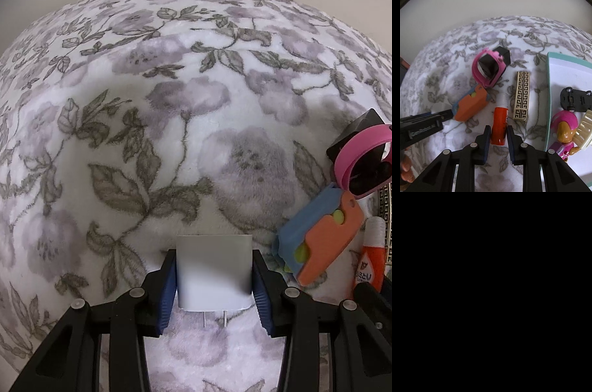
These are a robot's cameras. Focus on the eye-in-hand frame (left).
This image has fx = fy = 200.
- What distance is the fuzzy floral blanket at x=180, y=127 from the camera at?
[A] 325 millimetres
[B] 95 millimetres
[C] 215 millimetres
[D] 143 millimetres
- D
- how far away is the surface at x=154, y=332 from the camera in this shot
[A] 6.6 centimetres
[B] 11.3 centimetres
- A
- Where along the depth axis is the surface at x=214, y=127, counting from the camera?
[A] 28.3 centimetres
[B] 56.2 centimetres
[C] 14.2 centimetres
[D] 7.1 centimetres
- C
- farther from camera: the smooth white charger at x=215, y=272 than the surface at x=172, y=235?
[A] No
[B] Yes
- A
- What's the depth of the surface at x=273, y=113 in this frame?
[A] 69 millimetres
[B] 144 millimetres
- B
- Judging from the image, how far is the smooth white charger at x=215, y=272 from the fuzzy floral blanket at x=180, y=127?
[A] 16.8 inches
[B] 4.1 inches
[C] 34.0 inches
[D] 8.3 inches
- B
